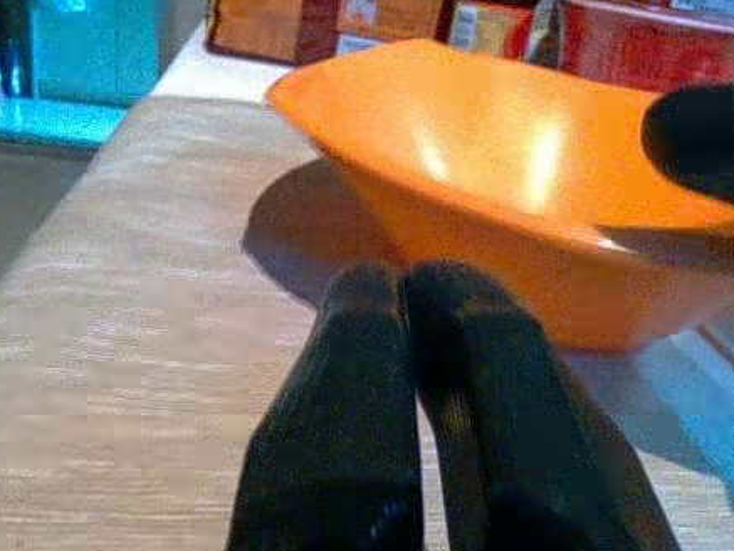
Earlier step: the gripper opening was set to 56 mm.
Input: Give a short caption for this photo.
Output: Gripper reaching for an orange bowl
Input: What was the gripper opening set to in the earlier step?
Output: The gripper opening was set to 56 mm.
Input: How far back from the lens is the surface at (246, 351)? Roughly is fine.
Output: 18 centimeters.
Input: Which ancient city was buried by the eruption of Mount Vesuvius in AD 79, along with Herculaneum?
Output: Pompeii
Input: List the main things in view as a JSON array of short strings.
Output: ["orange bowl", "black gripper fingers", "light wood-grain surface", "boxes in the background"]
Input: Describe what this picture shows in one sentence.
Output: Dark gripper fingers reach toward a shiny orange bowl on a light wood-grain surface, with several boxes behind it.
